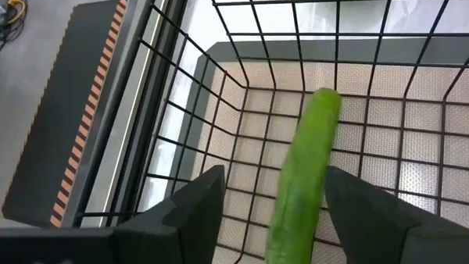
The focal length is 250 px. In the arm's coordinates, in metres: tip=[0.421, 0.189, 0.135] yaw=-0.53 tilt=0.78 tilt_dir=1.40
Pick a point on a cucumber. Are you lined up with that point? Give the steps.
Cucumber: at (304, 176)
Where the gripper would land if lowered straight down: (303, 196)
Error right in the picture ≈ 0.001 m
Error up in the picture ≈ 0.014 m
Picture right, in the arm's axes = (cos(yaw), sin(yaw)) = (cos(-0.53), sin(-0.53)) = (0.863, -0.506)
Picture up, in the arm's axes = (-sin(yaw), cos(yaw)) = (0.506, 0.863)
Move = error right × picture right + error up × picture up = 0.001 × (0.863, -0.506) + 0.014 × (0.506, 0.863) = (0.008, 0.012) m
Target = tip + move = (0.421, 0.189) + (0.008, 0.012) = (0.429, 0.201) m
Distance to move = √(0.008² + 0.012²) = 0.014 m
Lined up (within 0.02 m)? 0.014 < 0.02, so yes
